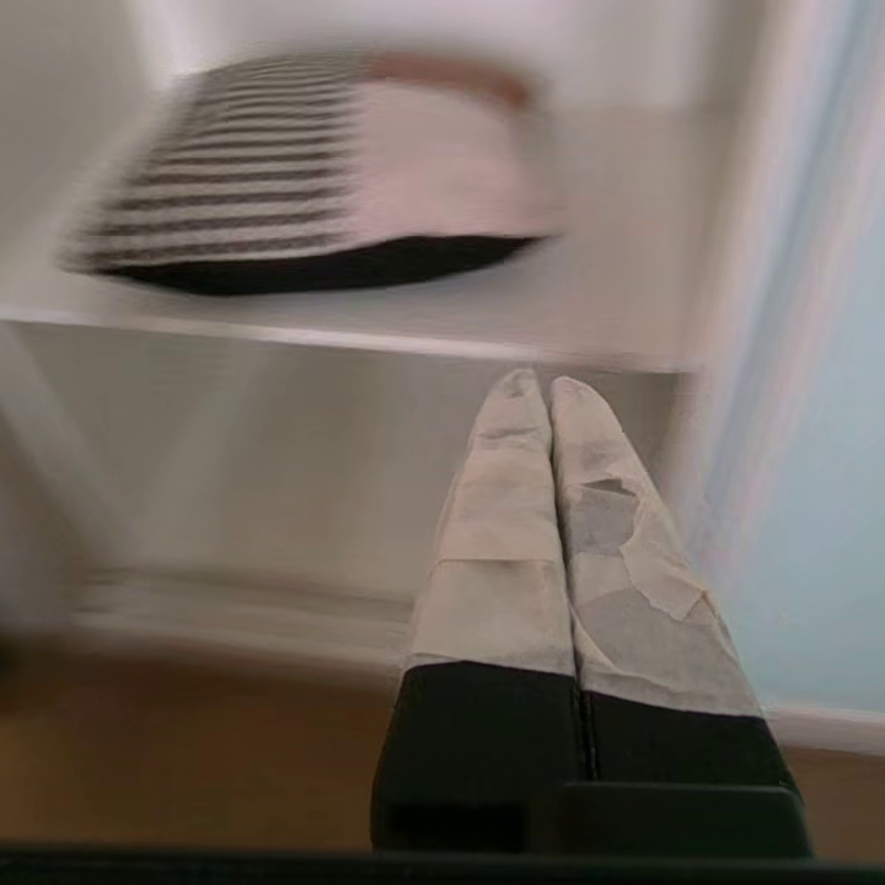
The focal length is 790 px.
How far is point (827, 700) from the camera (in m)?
0.881
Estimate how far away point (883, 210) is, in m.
0.452
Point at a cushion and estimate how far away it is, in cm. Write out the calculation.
Location: (331, 173)
Endpoints: (115, 183), (530, 160)
Apparent size = sqrt((530 - 115)**2 + (183 - 160)**2) = 416 px
Actual size ~ 38.3 cm
Depth = focal length * actual size / apparent size = 790 * 38.3 / 416 = 72.7 cm
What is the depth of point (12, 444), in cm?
87.6
